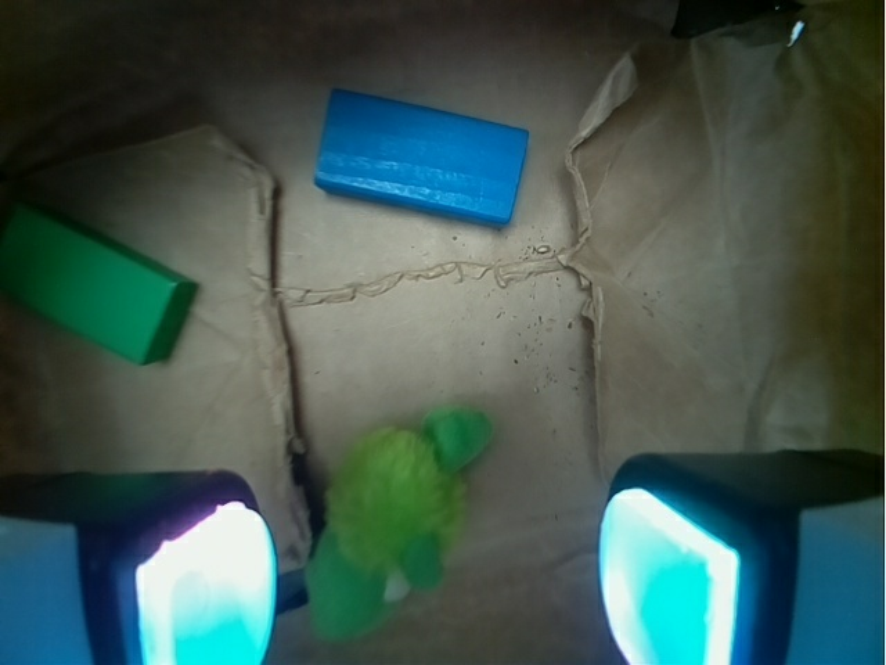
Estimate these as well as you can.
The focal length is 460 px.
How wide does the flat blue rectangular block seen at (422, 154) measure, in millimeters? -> About 31 mm.
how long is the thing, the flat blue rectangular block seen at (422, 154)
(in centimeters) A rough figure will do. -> Somewhere around 6 cm.
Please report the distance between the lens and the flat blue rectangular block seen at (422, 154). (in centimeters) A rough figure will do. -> It's about 14 cm away.
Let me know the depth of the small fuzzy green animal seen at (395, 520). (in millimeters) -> Estimated at 126 mm.
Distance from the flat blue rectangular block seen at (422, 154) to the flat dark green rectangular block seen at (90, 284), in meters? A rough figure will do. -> It comes to 0.11 m.
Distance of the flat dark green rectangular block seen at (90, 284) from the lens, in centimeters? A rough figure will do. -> Maybe 14 cm.
